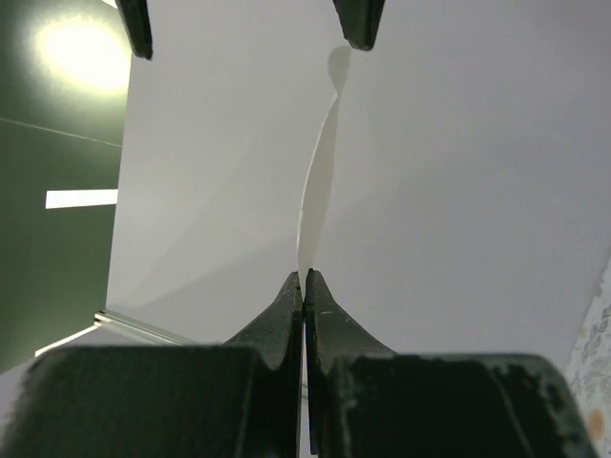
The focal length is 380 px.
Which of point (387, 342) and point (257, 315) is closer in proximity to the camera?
point (387, 342)

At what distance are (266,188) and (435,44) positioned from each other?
15.14 inches

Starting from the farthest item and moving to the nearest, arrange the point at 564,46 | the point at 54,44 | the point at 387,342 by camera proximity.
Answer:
the point at 54,44 > the point at 387,342 > the point at 564,46

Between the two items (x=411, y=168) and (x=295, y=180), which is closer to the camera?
(x=411, y=168)

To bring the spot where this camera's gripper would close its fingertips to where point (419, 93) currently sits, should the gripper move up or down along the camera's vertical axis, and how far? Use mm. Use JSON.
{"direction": "up", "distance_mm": 247}

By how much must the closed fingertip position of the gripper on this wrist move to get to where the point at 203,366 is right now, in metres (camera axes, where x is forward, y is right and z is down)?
(-0.115, -0.008, -0.007)

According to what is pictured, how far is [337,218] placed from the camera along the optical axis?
69.5cm

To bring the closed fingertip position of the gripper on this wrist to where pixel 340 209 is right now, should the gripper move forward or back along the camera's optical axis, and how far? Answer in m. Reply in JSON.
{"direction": "forward", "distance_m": 0.542}

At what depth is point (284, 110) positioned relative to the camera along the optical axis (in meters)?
0.695

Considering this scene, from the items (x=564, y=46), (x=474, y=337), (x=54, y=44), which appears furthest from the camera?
(x=54, y=44)

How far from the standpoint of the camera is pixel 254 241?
75.3 cm

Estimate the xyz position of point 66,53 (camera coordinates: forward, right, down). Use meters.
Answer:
(0.793, -0.525, -0.378)

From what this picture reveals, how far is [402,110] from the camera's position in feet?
2.078

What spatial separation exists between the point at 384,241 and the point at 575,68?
394mm

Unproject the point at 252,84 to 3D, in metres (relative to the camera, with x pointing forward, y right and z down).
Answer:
(0.704, -0.111, -0.275)

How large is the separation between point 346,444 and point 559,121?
2.262 ft

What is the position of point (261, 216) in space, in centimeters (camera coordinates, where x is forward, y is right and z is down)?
(74.0, -9.9, -2.8)

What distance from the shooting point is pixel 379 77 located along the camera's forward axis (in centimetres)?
63.5

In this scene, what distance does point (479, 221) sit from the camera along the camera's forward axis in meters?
0.629

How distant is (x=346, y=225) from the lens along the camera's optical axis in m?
0.693

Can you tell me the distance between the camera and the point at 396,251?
675 millimetres

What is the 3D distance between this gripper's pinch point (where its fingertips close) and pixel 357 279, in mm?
565

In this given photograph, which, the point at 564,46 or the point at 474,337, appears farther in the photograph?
the point at 474,337

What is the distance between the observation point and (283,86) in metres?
0.688

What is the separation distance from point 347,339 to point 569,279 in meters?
0.670

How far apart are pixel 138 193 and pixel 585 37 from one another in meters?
0.850

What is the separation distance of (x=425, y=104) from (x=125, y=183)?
0.641 meters
